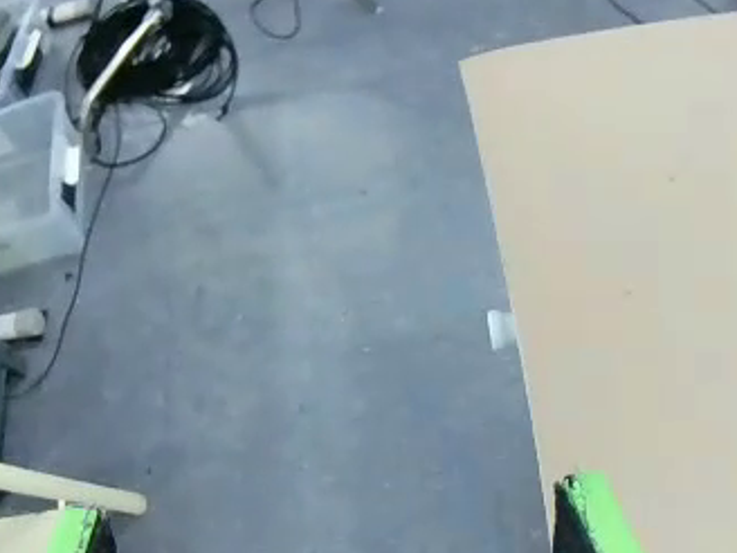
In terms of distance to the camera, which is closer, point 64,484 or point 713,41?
point 713,41

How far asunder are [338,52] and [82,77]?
0.64 m

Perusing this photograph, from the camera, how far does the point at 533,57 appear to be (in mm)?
615

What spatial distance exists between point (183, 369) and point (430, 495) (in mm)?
544

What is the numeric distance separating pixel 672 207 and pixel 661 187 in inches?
0.68

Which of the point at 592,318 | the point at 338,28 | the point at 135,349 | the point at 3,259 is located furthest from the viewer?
the point at 338,28

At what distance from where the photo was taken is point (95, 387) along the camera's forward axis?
1579 mm

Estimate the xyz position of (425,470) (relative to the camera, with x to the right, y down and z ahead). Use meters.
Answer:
(0.102, 0.335, 1.383)

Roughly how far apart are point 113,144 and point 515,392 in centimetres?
109.7

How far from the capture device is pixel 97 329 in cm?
163.6

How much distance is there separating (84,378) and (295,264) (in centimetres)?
49.6

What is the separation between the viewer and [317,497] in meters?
1.40

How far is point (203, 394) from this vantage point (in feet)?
5.01

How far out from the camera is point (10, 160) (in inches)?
71.96

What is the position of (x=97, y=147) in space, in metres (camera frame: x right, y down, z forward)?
(-0.645, -0.312, 1.861)

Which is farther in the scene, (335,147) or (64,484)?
(335,147)

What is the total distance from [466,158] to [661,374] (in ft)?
3.88

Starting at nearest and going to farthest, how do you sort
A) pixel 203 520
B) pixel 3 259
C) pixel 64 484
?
1. pixel 64 484
2. pixel 203 520
3. pixel 3 259

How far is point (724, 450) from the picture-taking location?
46.1 centimetres

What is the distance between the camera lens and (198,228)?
5.555ft

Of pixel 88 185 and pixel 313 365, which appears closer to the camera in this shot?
pixel 313 365

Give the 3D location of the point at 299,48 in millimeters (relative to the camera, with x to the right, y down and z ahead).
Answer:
(-156, -536, 1860)

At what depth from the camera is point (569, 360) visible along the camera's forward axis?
0.51 meters
